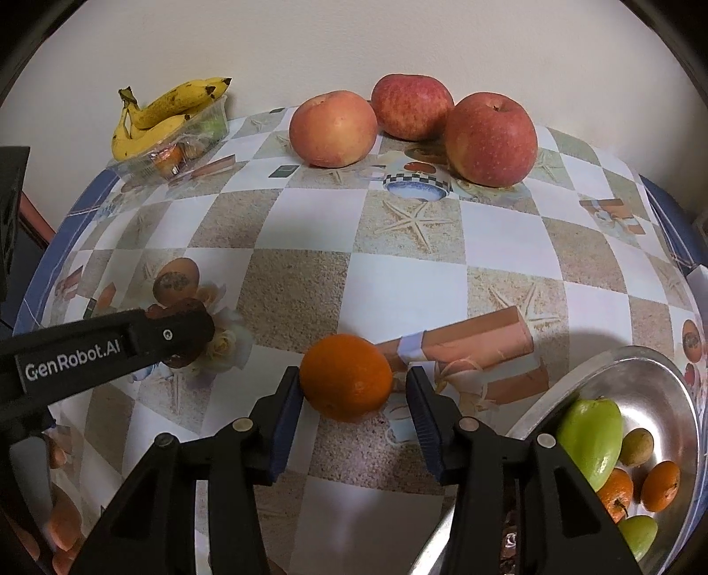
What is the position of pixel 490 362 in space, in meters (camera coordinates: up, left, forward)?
(-0.030, -0.071, 0.124)

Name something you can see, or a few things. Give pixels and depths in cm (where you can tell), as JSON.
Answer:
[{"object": "orange", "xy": [345, 377], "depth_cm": 10.3}, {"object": "metal bowl", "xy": [655, 376]}]

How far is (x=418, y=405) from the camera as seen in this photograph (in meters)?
0.10

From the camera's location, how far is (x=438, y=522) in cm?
9.5

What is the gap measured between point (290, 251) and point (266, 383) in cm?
8.2

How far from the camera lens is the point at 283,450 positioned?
3.16 inches

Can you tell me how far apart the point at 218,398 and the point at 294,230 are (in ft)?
0.38

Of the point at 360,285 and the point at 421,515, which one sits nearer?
the point at 421,515

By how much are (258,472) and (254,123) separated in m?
0.39

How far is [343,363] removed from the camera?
0.346 ft

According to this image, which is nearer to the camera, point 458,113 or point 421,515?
point 421,515

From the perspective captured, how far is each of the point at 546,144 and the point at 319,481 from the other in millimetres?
366

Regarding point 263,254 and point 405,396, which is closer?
point 405,396

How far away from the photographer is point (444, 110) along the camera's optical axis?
0.612 feet

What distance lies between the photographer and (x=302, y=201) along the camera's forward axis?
0.19 m

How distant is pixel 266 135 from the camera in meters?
0.27

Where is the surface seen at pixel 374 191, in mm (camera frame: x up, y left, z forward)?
(82, -16, 185)

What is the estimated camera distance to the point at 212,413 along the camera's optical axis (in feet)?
0.43
